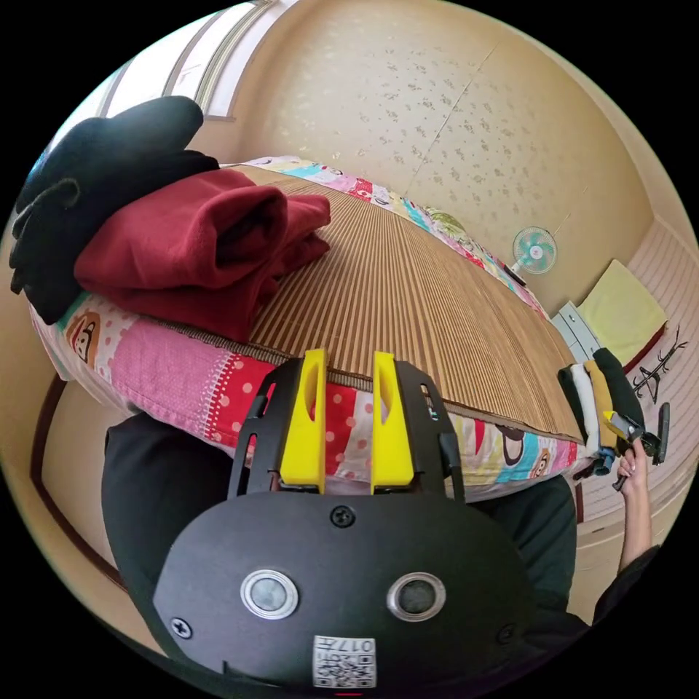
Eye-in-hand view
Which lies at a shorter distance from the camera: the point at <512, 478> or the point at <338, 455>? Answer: the point at <338, 455>
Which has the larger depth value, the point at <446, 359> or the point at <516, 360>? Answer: the point at <516, 360>
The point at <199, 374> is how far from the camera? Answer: 17.2 cm
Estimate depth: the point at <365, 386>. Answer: 22.9 cm
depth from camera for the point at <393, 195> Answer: 138.3 cm
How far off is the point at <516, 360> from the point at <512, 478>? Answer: 32.5 cm
